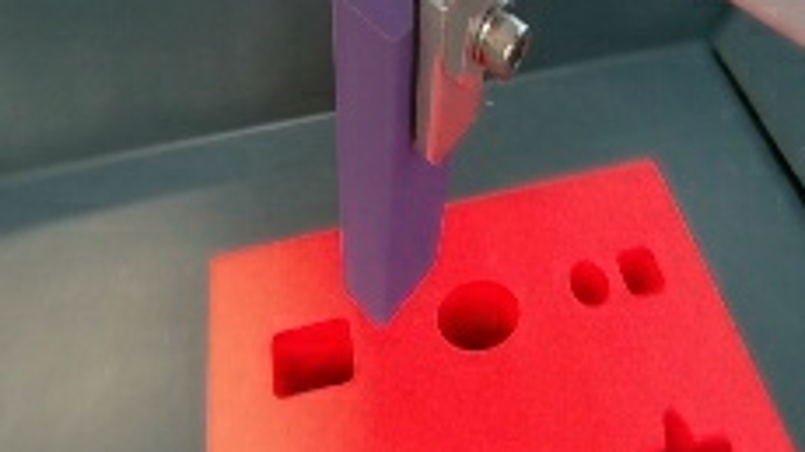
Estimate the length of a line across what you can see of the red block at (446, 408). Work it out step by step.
Actual size: about 22.9 cm
Opposite edges: (211, 408), (771, 408)
Size in the image = 771 - 211 = 560 px
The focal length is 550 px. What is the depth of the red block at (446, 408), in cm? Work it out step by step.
Distance = focal length * actual size / size in the image = 550 * 22.9 / 560 = 22.5 cm
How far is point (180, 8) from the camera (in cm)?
32.8
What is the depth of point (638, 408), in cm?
22.1
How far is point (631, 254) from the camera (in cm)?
25.8
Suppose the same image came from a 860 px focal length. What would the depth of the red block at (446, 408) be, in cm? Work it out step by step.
Distance = focal length * actual size / size in the image = 860 * 22.9 / 560 = 35.2 cm
